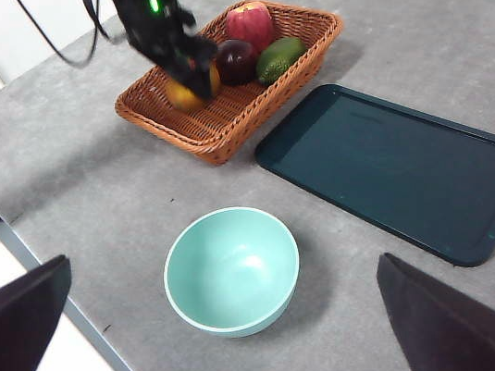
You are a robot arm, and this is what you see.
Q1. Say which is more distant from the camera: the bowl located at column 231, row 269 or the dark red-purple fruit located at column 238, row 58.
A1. the dark red-purple fruit

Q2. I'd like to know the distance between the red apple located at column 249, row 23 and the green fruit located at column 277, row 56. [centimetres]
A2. around 8.4 cm

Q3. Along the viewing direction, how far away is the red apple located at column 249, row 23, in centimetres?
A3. around 58.7 cm

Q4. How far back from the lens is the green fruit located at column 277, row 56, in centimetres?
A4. around 53.8 cm

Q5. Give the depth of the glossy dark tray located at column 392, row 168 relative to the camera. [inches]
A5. around 17.8 in

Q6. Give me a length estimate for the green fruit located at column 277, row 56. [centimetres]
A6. around 7.5 cm

